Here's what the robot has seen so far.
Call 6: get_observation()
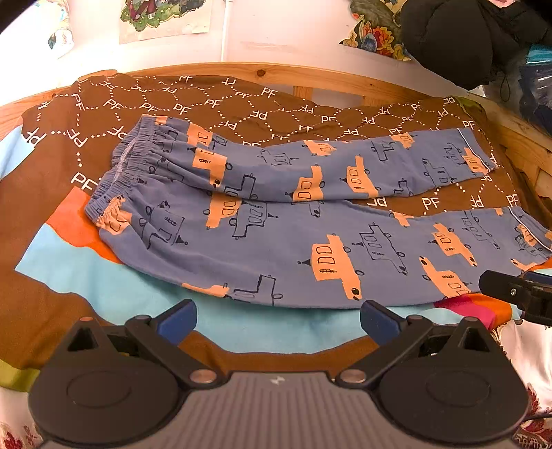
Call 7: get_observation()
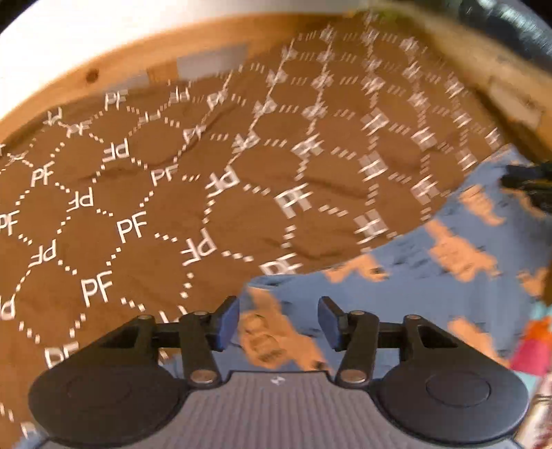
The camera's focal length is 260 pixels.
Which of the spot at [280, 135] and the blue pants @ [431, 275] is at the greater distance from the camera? The spot at [280, 135]
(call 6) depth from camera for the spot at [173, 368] About 2.4in
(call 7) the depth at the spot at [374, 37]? About 12.8in
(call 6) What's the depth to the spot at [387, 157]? About 16.0in
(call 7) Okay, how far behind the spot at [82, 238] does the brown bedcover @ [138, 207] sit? About 1.5in
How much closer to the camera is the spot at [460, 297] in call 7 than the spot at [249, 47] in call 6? 13.5in
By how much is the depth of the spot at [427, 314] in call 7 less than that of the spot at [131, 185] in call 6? 2.7in
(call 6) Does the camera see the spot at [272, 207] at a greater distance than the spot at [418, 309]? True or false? True
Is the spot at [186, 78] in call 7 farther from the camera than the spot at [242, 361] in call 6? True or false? True
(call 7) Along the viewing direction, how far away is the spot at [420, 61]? About 12.0in
